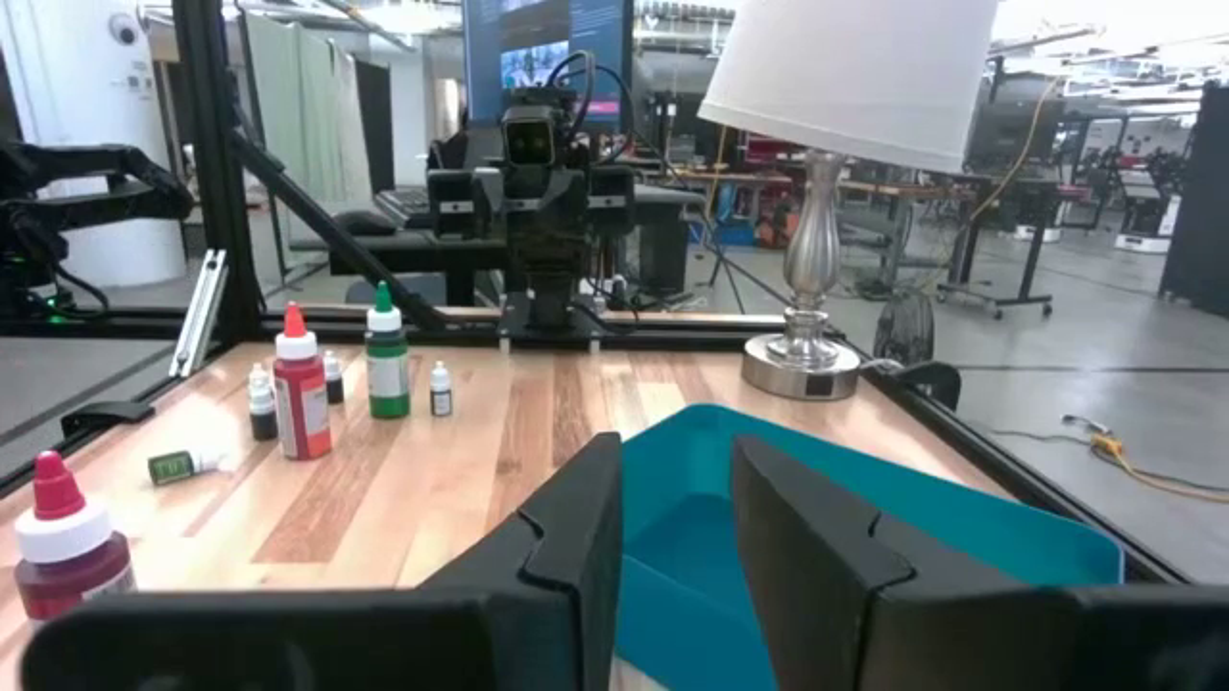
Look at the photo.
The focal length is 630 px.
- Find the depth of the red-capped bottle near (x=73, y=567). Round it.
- About 0.24 metres.
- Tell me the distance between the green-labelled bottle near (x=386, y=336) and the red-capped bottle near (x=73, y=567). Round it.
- About 0.31 metres.
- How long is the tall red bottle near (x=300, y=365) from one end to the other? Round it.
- About 0.12 metres.
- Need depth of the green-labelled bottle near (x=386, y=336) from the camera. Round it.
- About 0.53 metres.
